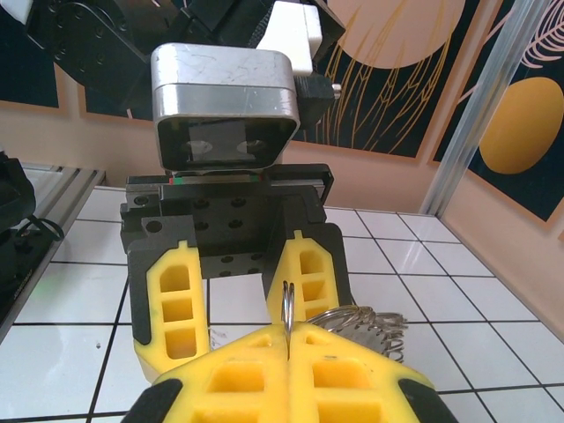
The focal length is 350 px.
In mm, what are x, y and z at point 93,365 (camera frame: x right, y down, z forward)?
(-182, 146, 335)

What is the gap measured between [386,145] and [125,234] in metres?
0.666

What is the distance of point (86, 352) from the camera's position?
0.345 metres

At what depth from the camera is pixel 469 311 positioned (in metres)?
0.515

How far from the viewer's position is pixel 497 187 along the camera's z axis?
2.227 feet

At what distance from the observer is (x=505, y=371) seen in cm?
42.8

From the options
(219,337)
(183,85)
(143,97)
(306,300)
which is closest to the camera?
(183,85)

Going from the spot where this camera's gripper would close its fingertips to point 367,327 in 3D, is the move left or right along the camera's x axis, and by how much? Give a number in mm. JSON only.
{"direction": "right", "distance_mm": 31}

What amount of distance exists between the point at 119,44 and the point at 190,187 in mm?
98

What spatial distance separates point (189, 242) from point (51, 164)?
2.107 ft

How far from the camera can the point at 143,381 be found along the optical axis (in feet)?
1.084

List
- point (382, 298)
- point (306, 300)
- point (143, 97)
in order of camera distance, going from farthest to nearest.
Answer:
point (382, 298)
point (143, 97)
point (306, 300)

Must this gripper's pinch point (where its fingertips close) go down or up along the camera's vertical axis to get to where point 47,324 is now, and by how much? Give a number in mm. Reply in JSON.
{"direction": "down", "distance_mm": 81}

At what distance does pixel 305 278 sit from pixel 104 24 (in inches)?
6.57

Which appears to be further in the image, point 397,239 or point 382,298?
point 397,239

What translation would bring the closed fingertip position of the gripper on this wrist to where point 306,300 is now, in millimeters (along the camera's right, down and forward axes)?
(8, 2, 55)

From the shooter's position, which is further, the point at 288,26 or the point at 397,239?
the point at 397,239

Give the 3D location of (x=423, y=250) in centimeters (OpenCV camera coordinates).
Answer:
(26.1, 6.6, 64.0)

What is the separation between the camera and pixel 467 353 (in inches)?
17.41

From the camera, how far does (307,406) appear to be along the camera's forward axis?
5.6 cm

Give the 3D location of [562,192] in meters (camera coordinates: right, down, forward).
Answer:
(0.455, -0.037, 0.558)

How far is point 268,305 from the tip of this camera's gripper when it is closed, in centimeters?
9.4

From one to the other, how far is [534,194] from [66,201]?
2.590 ft

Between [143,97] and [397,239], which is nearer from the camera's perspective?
[143,97]

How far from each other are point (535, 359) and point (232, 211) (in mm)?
506

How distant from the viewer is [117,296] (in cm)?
41.2

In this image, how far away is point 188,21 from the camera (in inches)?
7.14
